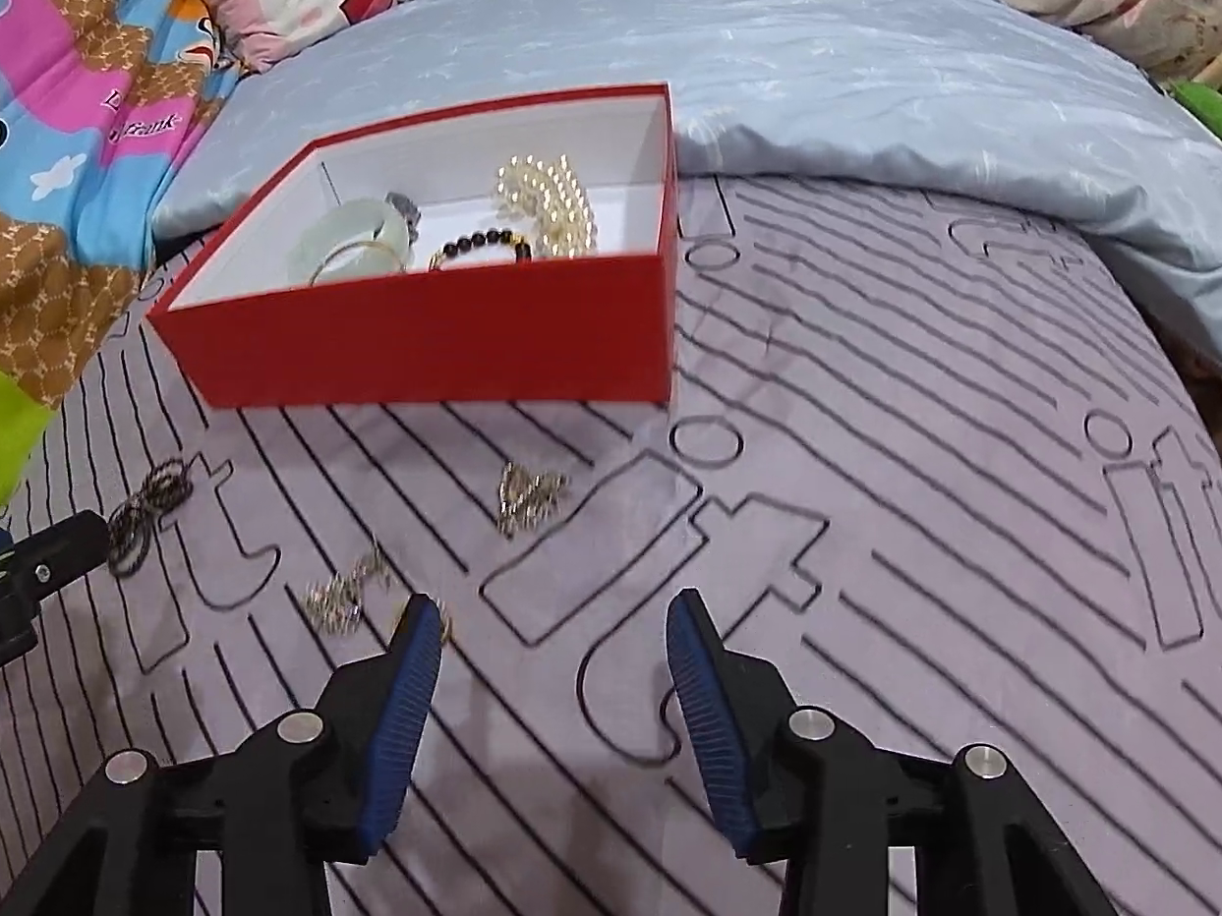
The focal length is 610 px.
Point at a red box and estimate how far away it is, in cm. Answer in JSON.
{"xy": [590, 324], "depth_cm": 20.0}
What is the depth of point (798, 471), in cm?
19.6
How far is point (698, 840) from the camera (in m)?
0.135
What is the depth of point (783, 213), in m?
0.291
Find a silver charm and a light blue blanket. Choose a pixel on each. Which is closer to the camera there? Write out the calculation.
Silver charm: at (530, 497), depth ~ 21.0 cm
Light blue blanket: at (803, 59), depth ~ 37.7 cm
Depths: 21.0 < 37.7
Answer: silver charm
